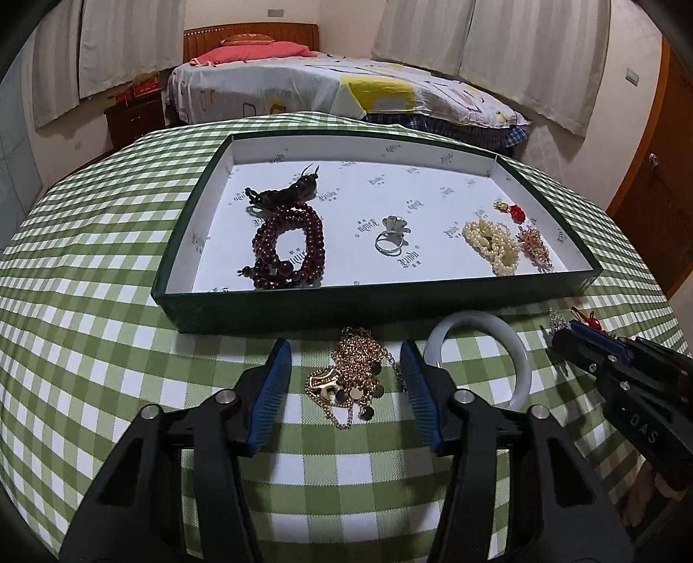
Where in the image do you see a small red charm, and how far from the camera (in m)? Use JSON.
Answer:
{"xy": [513, 212], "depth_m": 0.242}

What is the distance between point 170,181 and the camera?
0.743 feet

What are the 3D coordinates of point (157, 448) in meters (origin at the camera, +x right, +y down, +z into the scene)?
(-0.050, 0.045, 0.046)

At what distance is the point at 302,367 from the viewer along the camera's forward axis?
0.404 ft

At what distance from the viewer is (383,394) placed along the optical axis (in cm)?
11.8

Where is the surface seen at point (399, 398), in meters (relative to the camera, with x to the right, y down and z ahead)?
(0.026, 0.057, 0.118)

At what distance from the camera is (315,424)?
106 mm

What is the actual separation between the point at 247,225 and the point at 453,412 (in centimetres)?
17.6

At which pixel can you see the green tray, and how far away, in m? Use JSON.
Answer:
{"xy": [347, 303], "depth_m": 0.122}

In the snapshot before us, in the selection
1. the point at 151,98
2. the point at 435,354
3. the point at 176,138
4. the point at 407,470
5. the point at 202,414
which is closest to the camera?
the point at 202,414

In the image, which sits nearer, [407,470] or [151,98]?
[407,470]

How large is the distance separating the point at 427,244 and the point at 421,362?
11.5 centimetres

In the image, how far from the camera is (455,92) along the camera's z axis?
2.836 ft

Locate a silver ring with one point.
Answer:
(390, 243)

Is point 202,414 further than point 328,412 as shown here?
No

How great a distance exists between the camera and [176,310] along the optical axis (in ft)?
0.347

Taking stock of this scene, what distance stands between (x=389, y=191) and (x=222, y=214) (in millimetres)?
150

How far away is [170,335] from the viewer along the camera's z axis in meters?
0.122

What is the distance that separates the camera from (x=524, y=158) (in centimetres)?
130.0
